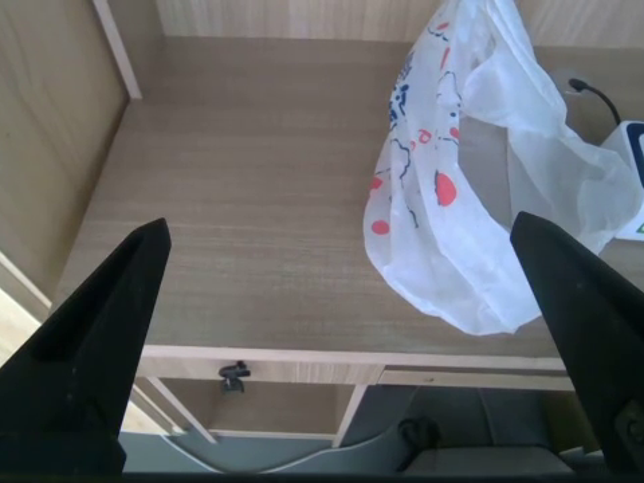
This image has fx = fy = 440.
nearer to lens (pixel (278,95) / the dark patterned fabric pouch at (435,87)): not found
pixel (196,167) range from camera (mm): 471
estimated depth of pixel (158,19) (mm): 577
